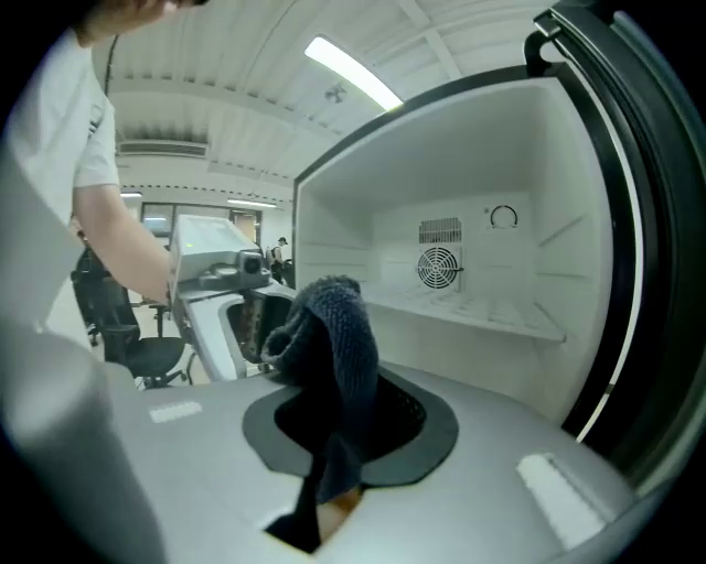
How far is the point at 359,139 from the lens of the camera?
169 millimetres

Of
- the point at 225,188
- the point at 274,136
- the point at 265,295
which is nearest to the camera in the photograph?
the point at 265,295

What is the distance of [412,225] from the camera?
0.352 metres

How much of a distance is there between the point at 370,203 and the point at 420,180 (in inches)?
5.44

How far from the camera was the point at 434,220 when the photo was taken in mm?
315

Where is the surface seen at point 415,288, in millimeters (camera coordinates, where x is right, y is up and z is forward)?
(129, -20, 349)

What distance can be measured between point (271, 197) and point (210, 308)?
4971mm

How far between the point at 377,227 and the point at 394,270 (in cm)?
12.2

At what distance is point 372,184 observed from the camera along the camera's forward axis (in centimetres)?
26.6

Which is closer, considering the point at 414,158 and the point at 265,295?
the point at 265,295

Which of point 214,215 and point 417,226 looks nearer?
point 417,226

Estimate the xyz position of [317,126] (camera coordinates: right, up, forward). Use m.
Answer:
(-0.528, 2.083, 1.762)

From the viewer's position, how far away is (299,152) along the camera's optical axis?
2.384 meters

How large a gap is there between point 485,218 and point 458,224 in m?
0.052

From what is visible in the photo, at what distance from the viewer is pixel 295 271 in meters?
0.304

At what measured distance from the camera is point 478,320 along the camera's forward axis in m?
0.132

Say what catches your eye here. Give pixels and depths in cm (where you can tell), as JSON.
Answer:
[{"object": "shelf", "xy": [485, 315], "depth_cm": 14.5}, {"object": "cloth", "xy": [331, 353]}]

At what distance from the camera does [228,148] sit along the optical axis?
6.299 feet
